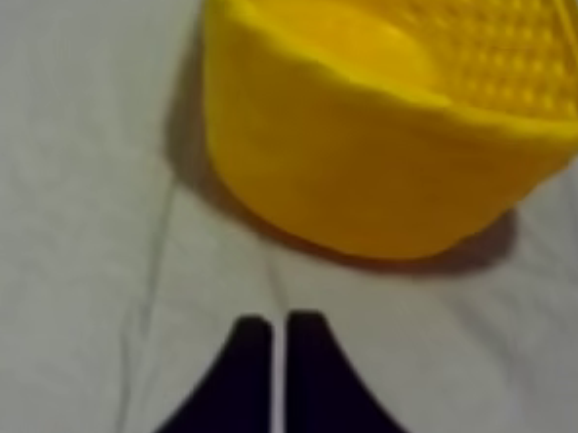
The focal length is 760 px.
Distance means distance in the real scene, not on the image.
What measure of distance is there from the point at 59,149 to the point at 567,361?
23.3cm

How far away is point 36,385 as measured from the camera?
9.16 inches

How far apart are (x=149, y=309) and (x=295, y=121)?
8.4 cm

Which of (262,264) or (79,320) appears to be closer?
(79,320)

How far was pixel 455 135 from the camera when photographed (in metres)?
0.231

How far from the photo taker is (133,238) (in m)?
0.280

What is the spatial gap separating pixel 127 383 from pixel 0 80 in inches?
5.84

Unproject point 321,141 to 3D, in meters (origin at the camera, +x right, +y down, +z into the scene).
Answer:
(0.010, -0.024, 0.245)

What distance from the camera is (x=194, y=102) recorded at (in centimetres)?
33.5

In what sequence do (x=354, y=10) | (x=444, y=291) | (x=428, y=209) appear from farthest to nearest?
1. (x=354, y=10)
2. (x=444, y=291)
3. (x=428, y=209)

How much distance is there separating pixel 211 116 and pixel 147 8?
0.118 meters

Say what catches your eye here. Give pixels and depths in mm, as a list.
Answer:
- yellow basket (360, 178): 257 mm

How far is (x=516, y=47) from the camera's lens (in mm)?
335

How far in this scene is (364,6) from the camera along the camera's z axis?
1.264 feet

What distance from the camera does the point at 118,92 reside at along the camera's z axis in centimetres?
32.4

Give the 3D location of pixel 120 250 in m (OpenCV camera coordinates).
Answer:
(-0.062, 0.013, 0.275)

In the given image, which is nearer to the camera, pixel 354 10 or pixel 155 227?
pixel 155 227

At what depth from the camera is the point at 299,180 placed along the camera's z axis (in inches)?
10.45
